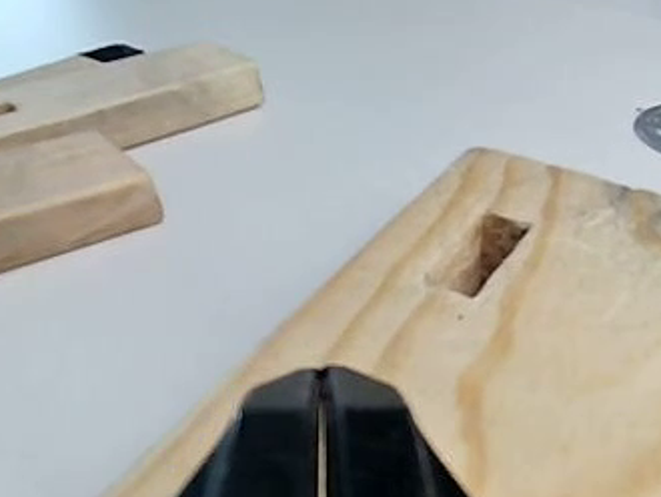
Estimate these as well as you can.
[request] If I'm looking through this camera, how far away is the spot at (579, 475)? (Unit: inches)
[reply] 3.8in
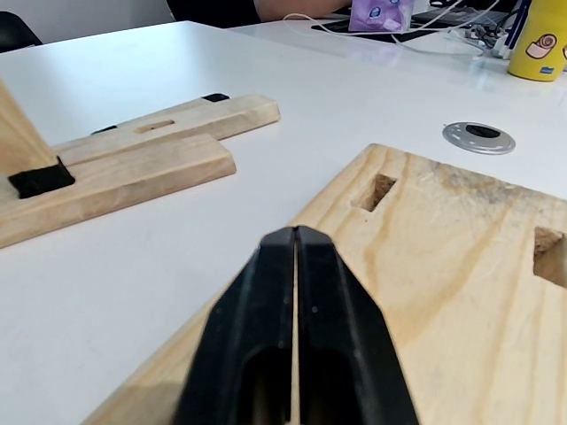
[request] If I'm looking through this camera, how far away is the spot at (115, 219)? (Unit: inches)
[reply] 6.6in
